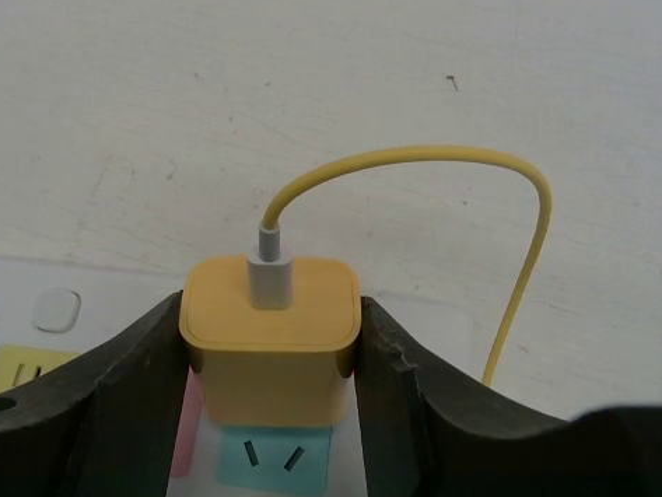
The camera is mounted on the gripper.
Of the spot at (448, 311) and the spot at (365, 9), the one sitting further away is the spot at (365, 9).
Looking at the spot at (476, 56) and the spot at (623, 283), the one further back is the spot at (476, 56).
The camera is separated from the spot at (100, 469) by 7.7cm.
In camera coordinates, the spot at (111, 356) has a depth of 9.8cm.
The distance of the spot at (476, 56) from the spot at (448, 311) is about 13.5cm.
